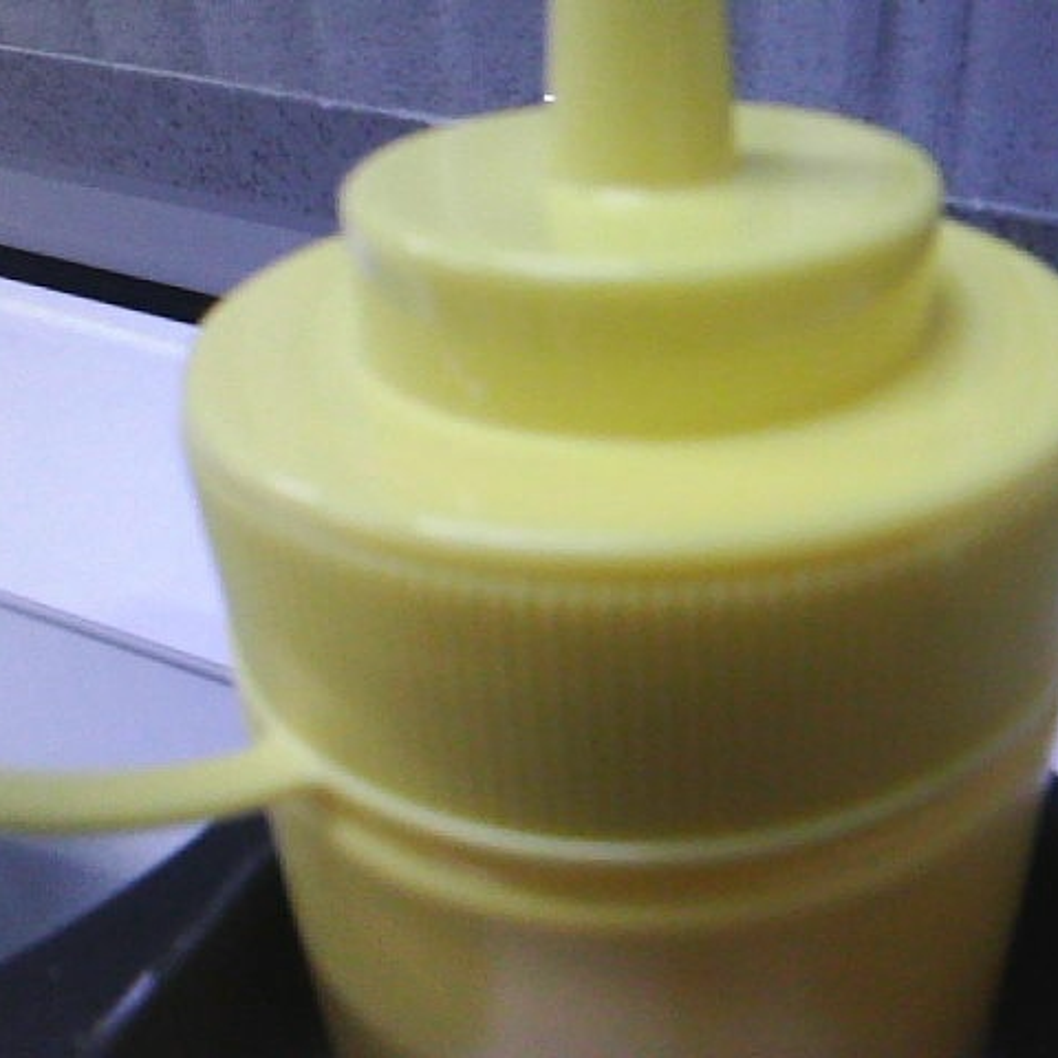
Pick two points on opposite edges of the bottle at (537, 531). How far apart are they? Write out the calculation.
True size ~ 6.7 cm
Opposite edges: (195, 343), (1037, 807)
Size in the image = sqrt((1037 - 195)**2 + (807 - 343)**2) = 961 px
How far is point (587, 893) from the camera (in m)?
0.06
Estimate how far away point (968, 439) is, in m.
0.06
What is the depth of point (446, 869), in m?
0.06
